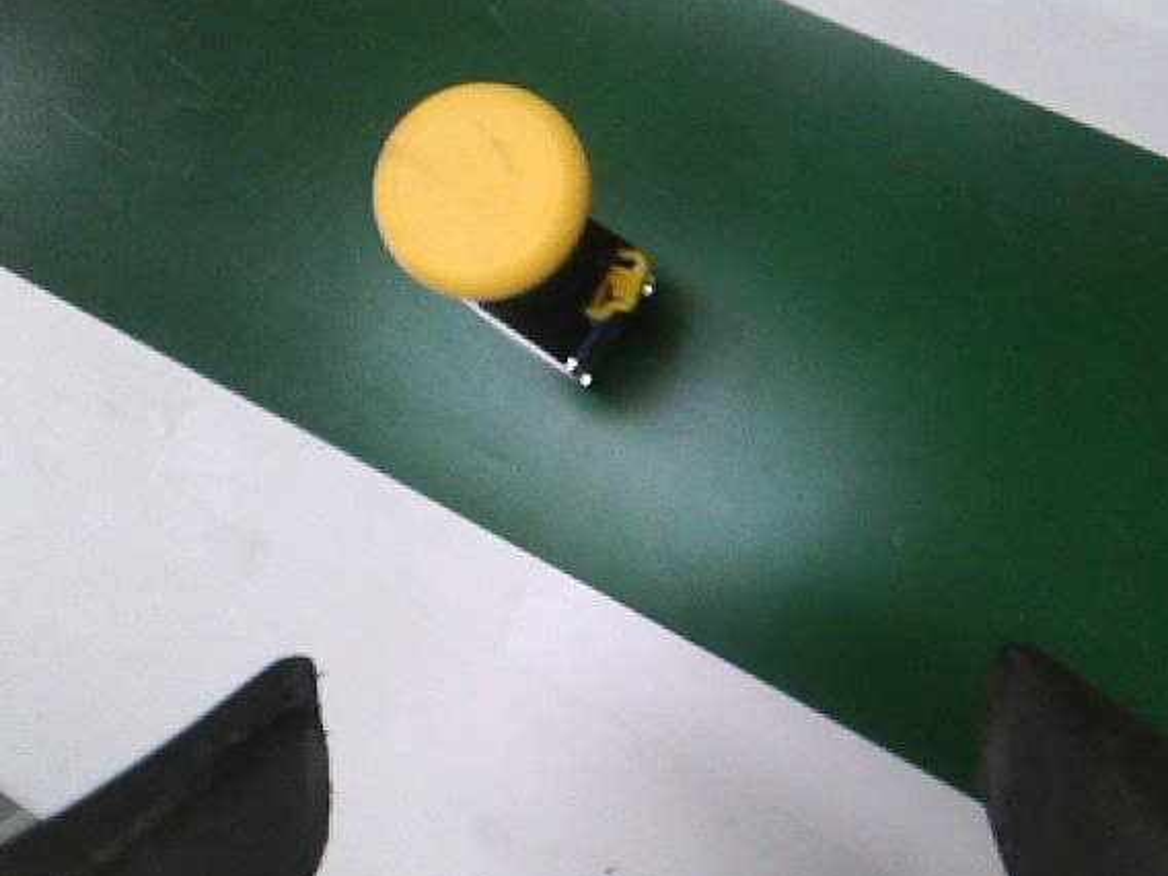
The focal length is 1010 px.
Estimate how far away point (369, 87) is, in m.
0.258
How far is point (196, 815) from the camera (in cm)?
8.5
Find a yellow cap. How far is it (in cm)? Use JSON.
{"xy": [482, 173], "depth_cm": 14.5}
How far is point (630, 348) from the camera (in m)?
0.242
